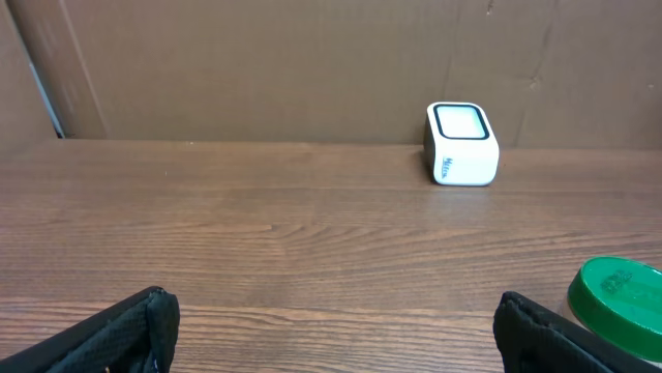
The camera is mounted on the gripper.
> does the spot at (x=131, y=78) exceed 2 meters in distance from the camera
No.
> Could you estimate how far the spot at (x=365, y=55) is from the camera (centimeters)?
Looks like 56.6 centimeters.
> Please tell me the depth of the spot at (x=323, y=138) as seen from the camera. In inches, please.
Roughly 25.6 inches.
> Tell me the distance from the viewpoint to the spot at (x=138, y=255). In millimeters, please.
362 millimeters or so.
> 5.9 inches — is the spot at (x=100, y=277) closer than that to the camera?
No.
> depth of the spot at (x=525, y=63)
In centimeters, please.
It's 55.1 centimeters away.
